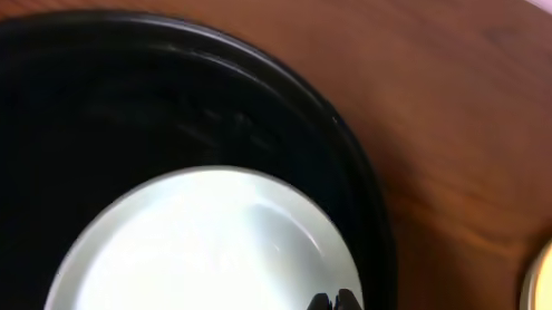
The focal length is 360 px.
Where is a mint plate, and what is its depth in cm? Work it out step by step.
Position in the image: (194, 280)
Edge pixels: (55, 278), (358, 278)
Size in pixels = 358 − 55 = 303 px
Real size ≈ 19.6 cm
Depth = focal length × real size ÷ size in pixels = 360 × 19.6 ÷ 303 = 23.3 cm
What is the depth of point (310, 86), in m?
0.296
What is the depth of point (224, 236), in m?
0.254
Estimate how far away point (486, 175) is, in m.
0.345
